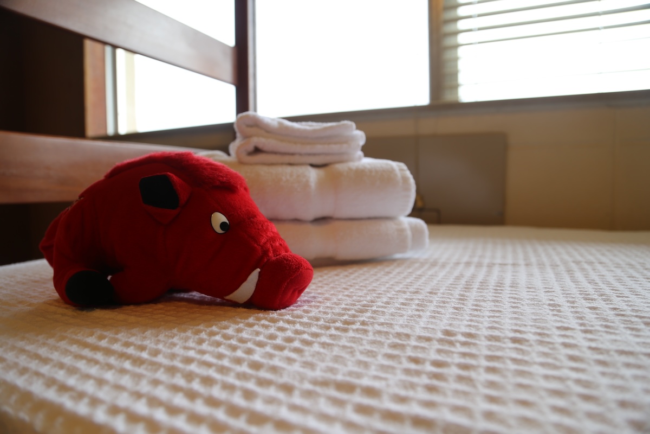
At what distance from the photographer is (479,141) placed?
135 centimetres

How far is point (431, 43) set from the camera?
1449mm

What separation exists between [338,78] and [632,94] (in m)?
0.97

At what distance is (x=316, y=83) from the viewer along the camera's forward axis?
5.44 feet

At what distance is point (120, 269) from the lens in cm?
50

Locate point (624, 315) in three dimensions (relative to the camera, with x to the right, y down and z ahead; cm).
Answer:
(30, 10, 40)

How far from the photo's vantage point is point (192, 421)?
0.23 meters

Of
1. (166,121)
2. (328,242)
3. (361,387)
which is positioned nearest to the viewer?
(361,387)

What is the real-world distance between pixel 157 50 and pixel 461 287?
2.91 ft

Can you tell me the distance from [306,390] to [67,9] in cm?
88

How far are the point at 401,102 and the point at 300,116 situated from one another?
390 millimetres

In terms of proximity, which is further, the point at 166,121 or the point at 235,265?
the point at 166,121

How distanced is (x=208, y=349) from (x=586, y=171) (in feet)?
4.31

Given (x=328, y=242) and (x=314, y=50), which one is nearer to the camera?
(x=328, y=242)

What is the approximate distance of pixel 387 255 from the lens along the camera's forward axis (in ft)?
2.56

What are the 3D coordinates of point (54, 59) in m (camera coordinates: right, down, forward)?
(-1.39, -0.81, 2.07)

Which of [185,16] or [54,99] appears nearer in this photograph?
[185,16]

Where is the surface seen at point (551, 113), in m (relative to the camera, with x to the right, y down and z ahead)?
(0.72, -0.33, 1.28)

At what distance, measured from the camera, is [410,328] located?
378 millimetres

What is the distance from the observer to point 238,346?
341 millimetres

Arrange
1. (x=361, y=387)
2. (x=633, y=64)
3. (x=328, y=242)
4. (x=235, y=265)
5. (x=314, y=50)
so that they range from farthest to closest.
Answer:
(x=314, y=50) > (x=633, y=64) > (x=328, y=242) > (x=235, y=265) > (x=361, y=387)

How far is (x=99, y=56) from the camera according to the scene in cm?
206

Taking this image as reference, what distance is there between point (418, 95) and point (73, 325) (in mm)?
1366
